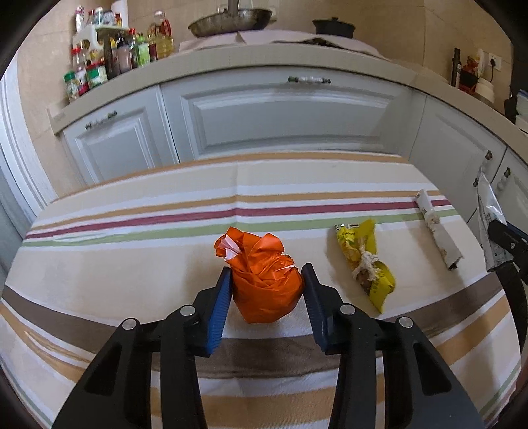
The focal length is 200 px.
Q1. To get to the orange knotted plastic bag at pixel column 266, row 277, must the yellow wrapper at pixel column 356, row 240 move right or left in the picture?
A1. Left

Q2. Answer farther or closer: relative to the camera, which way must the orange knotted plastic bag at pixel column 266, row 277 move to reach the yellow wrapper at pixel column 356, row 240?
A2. Farther

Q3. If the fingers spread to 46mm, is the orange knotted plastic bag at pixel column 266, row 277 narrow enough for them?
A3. Yes

